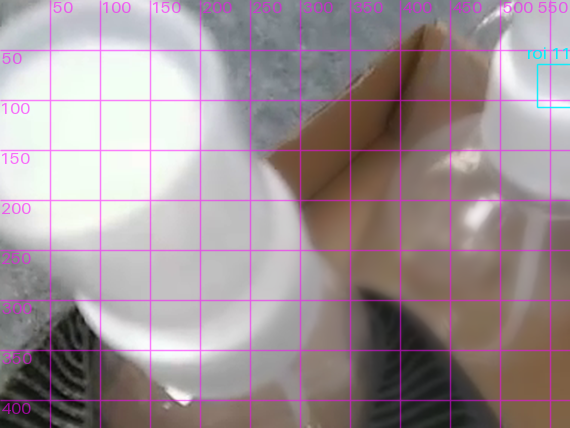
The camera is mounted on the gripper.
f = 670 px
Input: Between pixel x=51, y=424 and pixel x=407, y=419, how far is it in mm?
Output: 49 millimeters
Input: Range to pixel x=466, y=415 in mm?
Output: 95 millimeters
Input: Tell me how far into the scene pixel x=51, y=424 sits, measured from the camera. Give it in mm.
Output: 92 millimeters
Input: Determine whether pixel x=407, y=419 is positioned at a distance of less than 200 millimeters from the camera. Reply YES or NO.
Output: YES
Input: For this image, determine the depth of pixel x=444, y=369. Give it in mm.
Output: 104 millimeters
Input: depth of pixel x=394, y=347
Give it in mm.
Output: 111 millimeters
